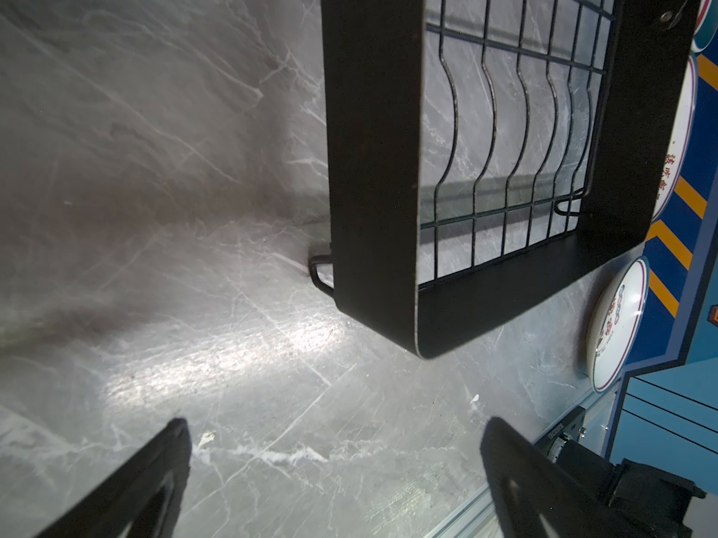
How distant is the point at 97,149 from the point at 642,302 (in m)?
0.711

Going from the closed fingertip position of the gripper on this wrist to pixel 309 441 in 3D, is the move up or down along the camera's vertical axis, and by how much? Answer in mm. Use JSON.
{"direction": "down", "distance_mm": 50}

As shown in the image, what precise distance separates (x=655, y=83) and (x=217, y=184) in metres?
0.325

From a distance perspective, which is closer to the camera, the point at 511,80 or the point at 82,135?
the point at 82,135

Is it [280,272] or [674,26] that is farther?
[674,26]

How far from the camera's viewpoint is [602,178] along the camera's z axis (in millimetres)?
278

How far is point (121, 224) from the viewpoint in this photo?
10.6cm

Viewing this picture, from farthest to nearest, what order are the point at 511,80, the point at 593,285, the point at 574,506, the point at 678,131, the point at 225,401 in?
the point at 678,131 > the point at 593,285 > the point at 511,80 > the point at 225,401 > the point at 574,506

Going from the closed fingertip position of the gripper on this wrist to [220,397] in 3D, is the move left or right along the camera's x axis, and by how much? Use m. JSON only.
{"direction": "left", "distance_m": 0.062}

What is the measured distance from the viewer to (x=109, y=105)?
3.82 inches

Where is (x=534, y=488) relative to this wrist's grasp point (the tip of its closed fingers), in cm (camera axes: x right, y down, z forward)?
(4.9, 0.2, -1.8)

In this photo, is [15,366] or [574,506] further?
[15,366]

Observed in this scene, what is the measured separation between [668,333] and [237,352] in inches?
30.44

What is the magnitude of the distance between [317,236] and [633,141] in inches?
10.92

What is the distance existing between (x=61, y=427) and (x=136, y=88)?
12.2 centimetres

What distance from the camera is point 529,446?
84 mm

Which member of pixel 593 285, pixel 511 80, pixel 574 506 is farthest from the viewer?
pixel 593 285

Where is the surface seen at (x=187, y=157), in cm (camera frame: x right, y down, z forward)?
(-6.8, -4.1, 11.4)

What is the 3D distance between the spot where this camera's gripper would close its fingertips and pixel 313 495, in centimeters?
13.7

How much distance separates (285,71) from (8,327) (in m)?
0.136

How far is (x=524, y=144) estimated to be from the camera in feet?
0.754

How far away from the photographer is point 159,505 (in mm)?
77

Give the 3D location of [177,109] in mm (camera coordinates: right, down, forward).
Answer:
(-69, -57, 109)

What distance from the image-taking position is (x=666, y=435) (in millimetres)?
617

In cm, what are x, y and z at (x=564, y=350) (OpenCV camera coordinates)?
(27.3, 10.2, 42.4)

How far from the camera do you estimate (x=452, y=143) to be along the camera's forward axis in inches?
7.83

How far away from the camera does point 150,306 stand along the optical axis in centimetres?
11.7
